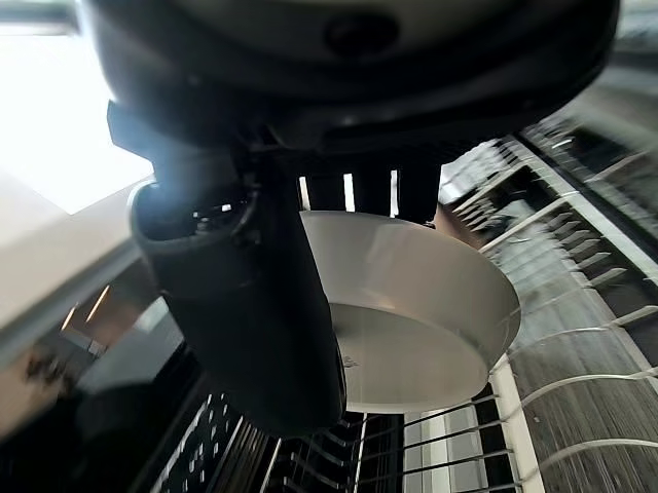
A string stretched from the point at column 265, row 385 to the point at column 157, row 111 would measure 6 cm.
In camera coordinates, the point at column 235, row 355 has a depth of 7 cm.
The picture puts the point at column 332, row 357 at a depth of 8 cm.
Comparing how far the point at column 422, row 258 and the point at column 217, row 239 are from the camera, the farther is the point at column 422, row 258.
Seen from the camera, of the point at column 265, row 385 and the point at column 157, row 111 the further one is the point at column 265, row 385.
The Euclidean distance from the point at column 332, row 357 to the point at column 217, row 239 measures 4 cm.
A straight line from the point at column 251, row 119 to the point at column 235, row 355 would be 5 cm long.
